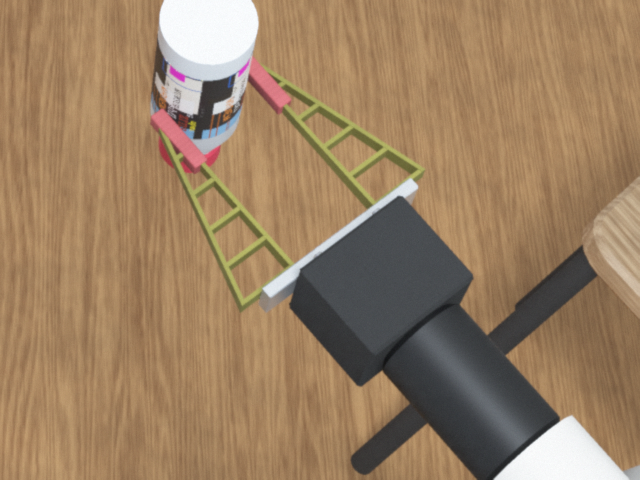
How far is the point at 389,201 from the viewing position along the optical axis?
93.4 centimetres

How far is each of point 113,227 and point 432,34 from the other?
26.27 inches

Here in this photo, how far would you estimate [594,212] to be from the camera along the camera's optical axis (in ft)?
9.070

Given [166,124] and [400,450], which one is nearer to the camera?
[166,124]

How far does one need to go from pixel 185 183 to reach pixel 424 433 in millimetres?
1482

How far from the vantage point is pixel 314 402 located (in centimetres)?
232.0

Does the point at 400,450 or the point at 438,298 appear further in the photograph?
the point at 400,450

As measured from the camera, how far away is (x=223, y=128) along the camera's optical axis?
956 millimetres

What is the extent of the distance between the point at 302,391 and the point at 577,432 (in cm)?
143.7

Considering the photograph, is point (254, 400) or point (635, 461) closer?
point (254, 400)

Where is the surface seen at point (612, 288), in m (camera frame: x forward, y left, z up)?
(1.994, -0.278, -0.046)

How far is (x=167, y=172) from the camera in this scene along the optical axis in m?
2.395

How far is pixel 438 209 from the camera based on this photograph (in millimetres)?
2605

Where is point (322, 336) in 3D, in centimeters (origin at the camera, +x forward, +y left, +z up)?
(92.9, -0.1, -4.3)

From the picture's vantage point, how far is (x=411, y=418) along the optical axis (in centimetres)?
221.8

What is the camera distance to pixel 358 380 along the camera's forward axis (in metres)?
0.926

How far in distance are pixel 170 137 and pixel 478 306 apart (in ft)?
5.357
